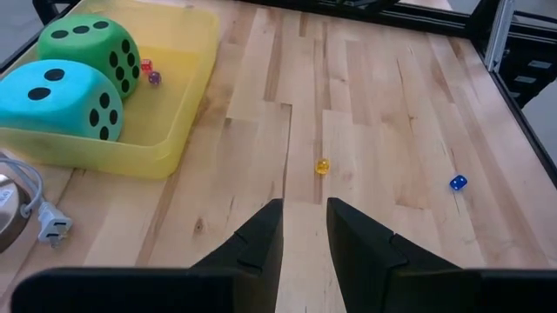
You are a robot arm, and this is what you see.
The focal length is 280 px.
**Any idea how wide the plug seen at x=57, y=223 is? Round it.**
approximately 3 centimetres

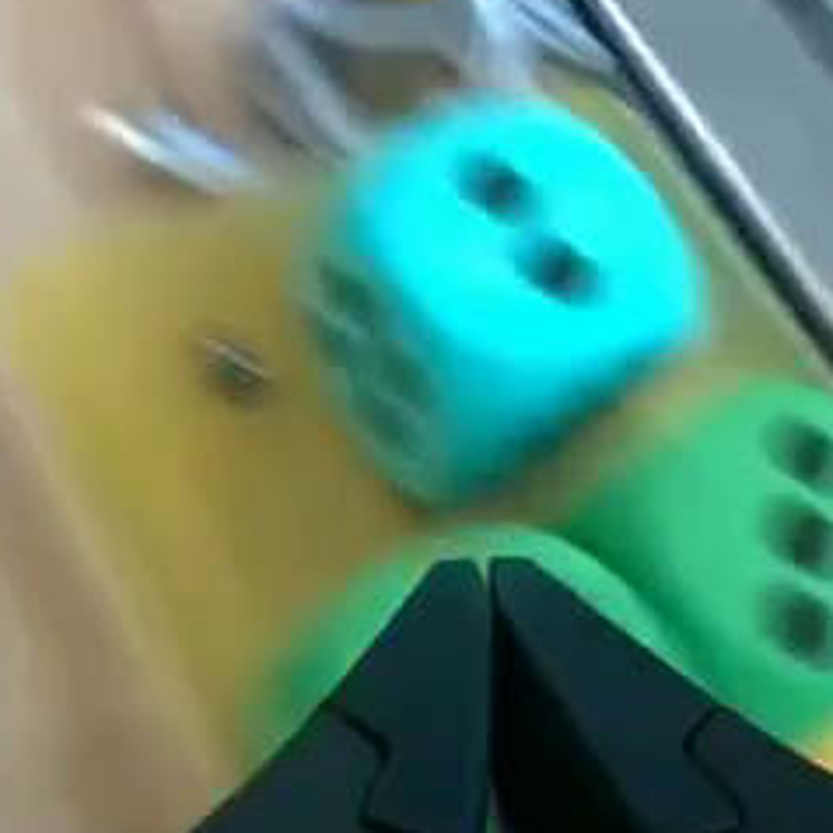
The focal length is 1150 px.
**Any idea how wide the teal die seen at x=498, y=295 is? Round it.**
approximately 10 centimetres

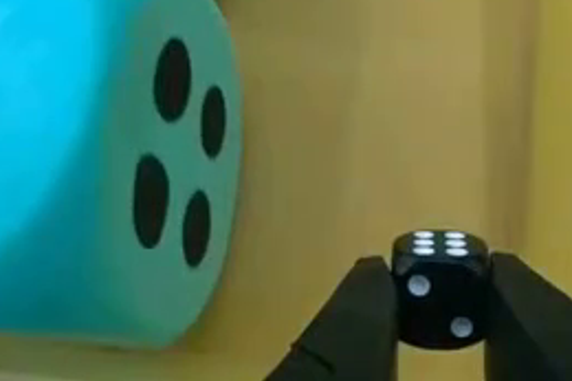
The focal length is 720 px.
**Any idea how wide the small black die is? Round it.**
approximately 1 centimetre

